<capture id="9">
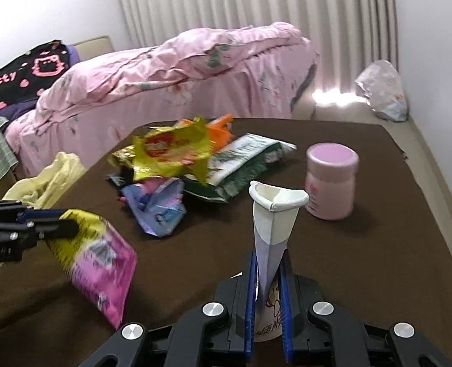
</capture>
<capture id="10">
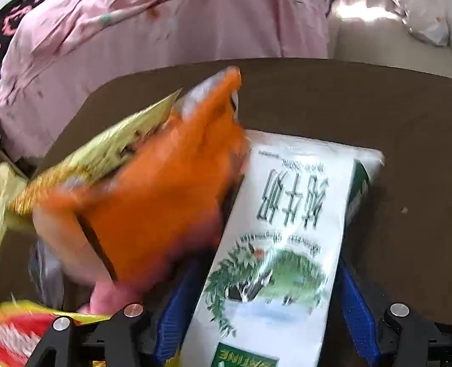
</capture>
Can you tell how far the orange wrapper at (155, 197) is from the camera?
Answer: It's about 96 mm away.
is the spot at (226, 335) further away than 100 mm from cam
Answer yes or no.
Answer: no
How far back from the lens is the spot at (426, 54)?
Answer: About 973 mm.
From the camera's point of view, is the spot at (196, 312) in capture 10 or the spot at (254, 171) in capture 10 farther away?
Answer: My answer is the spot at (254, 171) in capture 10.
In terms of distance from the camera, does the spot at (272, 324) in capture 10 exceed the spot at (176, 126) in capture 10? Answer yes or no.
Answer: no
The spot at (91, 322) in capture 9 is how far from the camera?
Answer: The camera is 186 mm from the spot at (91, 322) in capture 9.
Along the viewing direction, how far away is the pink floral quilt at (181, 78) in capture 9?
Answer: Maybe 658 mm.
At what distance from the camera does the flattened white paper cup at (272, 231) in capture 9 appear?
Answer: The camera is 97 mm from the flattened white paper cup at (272, 231) in capture 9.
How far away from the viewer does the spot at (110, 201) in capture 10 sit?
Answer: 89 mm from the camera.
